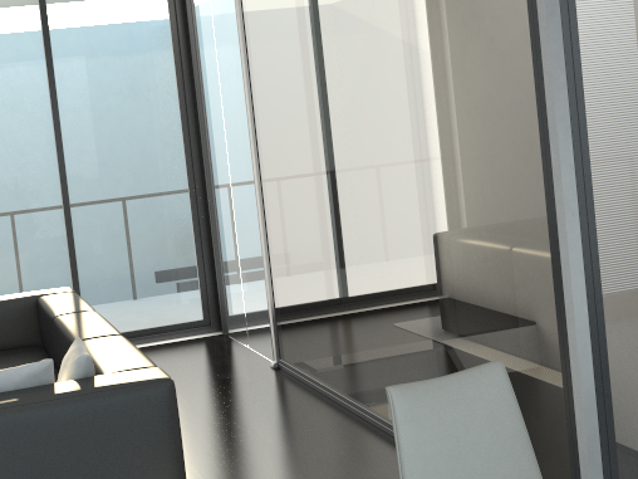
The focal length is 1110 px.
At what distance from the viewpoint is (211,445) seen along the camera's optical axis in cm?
542

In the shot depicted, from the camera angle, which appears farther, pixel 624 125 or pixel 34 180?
pixel 34 180

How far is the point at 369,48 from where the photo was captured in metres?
4.94

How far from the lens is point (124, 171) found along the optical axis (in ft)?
25.8

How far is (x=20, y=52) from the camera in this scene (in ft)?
24.6

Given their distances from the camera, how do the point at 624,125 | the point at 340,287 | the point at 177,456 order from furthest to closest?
the point at 340,287 > the point at 177,456 > the point at 624,125

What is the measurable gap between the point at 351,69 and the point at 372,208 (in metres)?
0.65

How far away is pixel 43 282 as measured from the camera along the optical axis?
7693 millimetres

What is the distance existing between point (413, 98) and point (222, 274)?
11.7 ft

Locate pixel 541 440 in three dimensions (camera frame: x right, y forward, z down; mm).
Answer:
(773, 4063, 701)

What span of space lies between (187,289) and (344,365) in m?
2.54

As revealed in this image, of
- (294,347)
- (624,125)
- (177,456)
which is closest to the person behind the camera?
(624,125)

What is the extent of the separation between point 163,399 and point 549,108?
1676 mm

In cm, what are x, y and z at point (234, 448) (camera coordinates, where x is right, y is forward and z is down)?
(-41, 535, 99)

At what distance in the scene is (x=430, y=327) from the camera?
4.78 m

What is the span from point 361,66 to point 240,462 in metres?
1.88

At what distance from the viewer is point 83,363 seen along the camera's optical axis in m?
4.15

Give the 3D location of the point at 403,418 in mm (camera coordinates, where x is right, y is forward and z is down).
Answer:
(179, 2454, 382)

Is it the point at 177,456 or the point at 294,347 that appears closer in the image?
the point at 177,456

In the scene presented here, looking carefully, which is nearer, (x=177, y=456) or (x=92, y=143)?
(x=177, y=456)

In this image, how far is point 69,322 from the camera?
5.31 meters

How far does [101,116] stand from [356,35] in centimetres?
320

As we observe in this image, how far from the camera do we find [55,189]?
7669 millimetres
